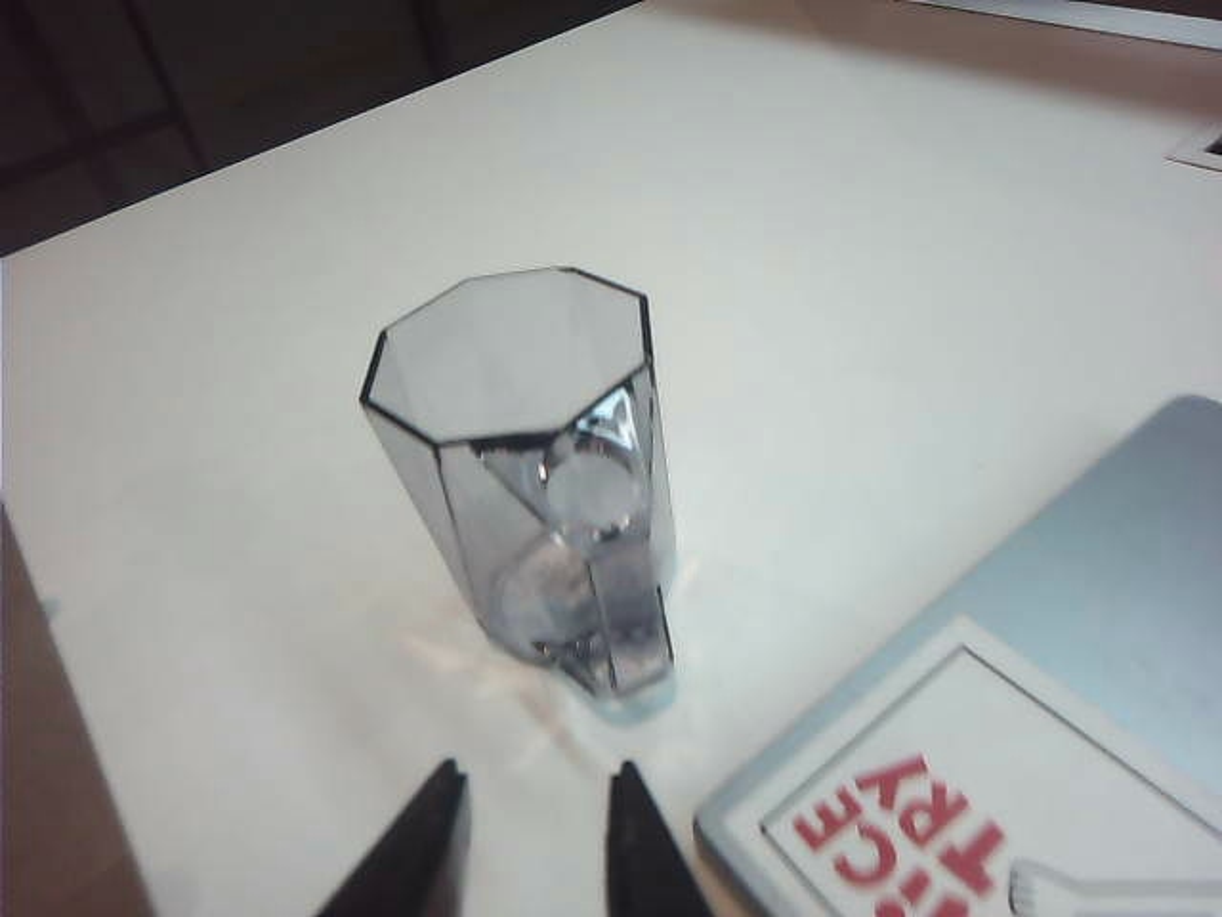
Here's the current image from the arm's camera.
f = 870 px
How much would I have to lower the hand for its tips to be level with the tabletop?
~14.0 centimeters
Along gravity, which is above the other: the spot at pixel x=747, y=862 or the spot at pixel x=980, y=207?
the spot at pixel x=747, y=862
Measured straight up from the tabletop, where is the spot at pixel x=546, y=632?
~2.8 centimeters
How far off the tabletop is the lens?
~22.9 centimeters
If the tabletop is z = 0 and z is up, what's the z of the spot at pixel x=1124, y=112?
~0.0 centimeters
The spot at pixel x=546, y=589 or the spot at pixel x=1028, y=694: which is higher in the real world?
the spot at pixel x=546, y=589
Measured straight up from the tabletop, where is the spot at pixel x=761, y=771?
~2.1 centimeters
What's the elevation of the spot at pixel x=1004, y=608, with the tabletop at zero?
~2.2 centimeters
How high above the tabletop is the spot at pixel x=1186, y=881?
~2.2 centimeters
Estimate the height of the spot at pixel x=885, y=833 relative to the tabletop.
~2.1 centimeters
